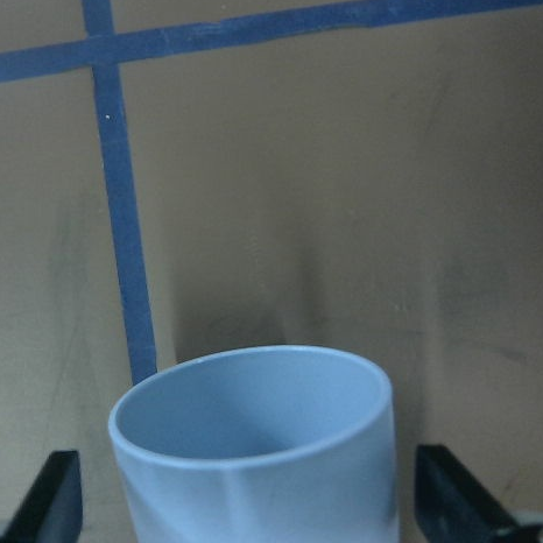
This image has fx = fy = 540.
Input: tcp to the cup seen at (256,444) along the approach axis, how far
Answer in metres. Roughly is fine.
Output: 0.02
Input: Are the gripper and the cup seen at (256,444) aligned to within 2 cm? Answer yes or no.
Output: Yes
